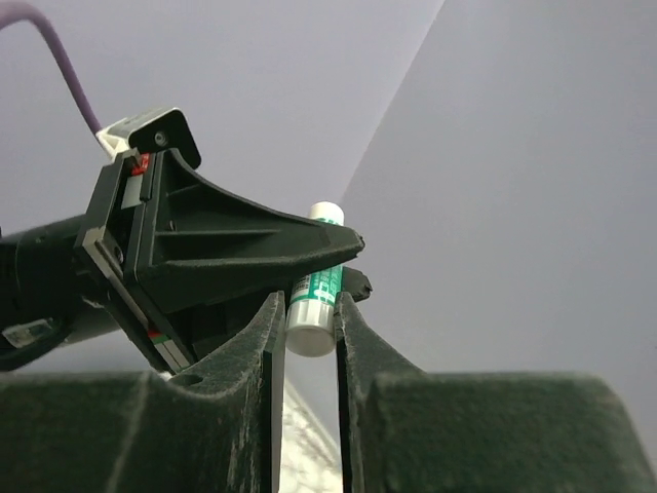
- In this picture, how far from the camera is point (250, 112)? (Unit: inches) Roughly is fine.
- 25in
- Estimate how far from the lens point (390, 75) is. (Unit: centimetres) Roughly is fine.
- 76cm
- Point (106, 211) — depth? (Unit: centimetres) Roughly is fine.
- 16cm
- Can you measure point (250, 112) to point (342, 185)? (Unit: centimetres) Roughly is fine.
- 27cm
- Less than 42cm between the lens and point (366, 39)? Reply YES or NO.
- NO
